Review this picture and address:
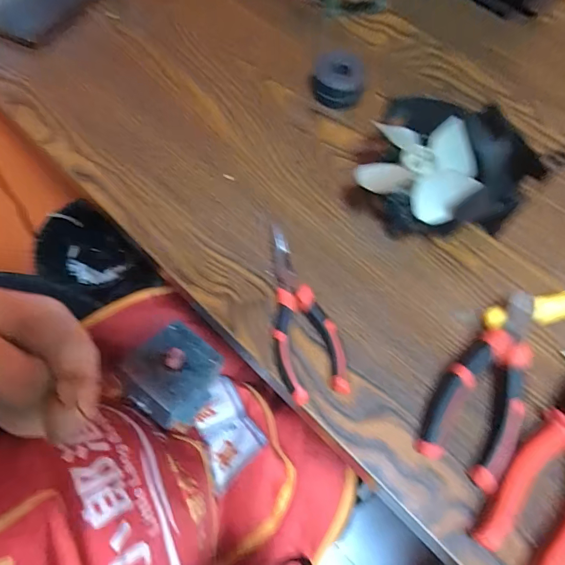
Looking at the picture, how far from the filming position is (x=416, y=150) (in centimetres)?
34.0

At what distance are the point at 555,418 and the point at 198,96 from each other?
0.472 m

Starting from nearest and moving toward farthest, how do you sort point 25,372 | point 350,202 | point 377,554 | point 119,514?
point 25,372
point 119,514
point 350,202
point 377,554

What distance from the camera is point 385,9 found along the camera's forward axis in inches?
18.66

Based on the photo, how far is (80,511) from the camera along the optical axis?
0.288 m

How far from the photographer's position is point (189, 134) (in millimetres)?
436

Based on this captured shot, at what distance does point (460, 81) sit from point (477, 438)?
14.58 inches

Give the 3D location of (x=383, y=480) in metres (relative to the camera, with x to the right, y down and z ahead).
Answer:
(0.074, 0.145, 0.295)

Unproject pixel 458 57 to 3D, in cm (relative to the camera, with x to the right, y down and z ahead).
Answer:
(20.2, -25.9, 46.5)

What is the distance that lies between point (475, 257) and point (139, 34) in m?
0.500

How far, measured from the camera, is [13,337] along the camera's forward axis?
0.221 m

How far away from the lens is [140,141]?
1.452 ft

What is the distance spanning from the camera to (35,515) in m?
0.242

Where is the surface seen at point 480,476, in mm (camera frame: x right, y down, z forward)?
(141, 138, 287)

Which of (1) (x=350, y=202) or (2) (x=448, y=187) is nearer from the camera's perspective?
(2) (x=448, y=187)

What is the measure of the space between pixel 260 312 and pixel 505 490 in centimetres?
22.3

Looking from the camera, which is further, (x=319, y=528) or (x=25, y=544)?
(x=319, y=528)

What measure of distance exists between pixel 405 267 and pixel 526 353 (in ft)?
0.387

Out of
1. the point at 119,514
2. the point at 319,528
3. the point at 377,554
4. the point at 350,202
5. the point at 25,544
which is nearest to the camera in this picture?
the point at 25,544

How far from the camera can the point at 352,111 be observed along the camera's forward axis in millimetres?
442

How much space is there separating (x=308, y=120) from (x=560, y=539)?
0.420 m

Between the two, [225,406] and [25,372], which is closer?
[25,372]

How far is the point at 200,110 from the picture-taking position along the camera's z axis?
461 millimetres
